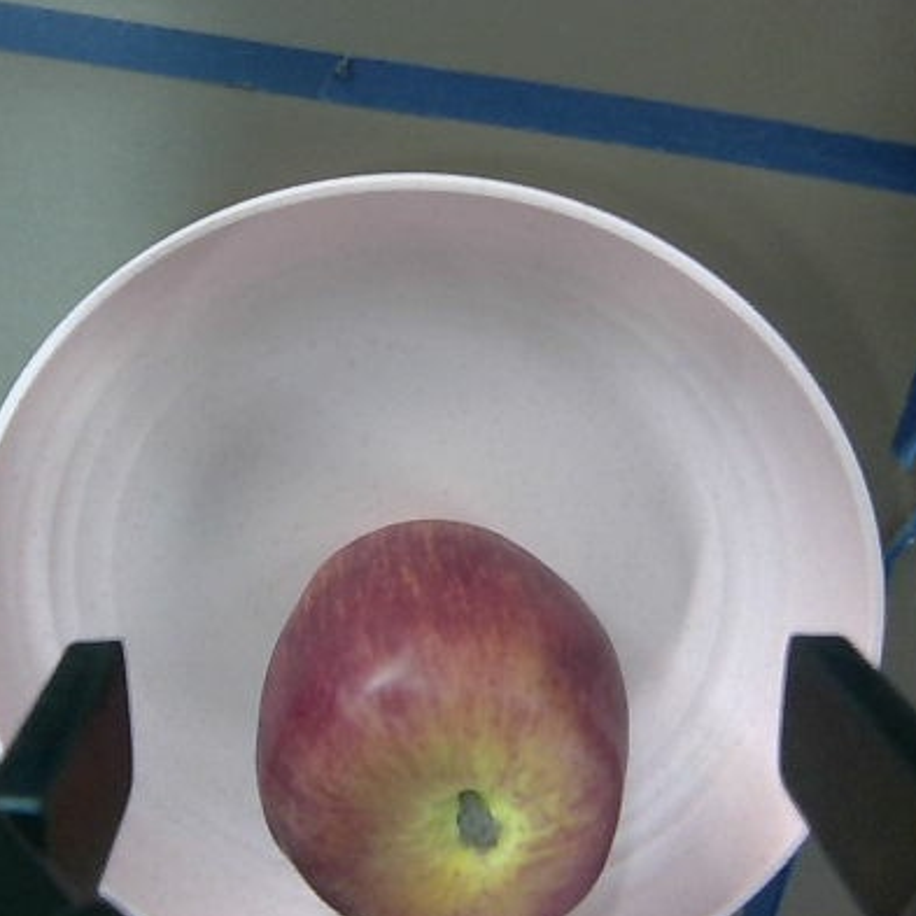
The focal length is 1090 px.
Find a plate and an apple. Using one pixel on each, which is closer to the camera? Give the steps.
Plate: at (346, 357), depth: about 23.7 cm
Apple: at (444, 719), depth: about 18.9 cm
Comparison: 18.9 < 23.7
Answer: apple
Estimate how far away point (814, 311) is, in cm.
23.3
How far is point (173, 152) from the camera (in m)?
0.233
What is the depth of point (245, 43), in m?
0.226
